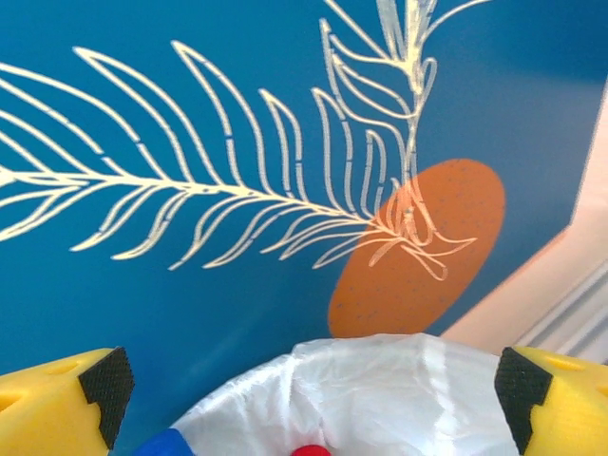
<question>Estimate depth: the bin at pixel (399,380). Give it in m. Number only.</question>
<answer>0.188</answer>
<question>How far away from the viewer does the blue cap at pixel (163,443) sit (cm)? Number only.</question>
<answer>17.5</answer>
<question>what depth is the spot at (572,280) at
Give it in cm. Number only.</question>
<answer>47.6</answer>
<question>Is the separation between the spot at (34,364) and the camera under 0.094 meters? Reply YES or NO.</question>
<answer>NO</answer>
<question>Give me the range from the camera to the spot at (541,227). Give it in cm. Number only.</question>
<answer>33.5</answer>
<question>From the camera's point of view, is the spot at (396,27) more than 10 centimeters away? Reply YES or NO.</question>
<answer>YES</answer>
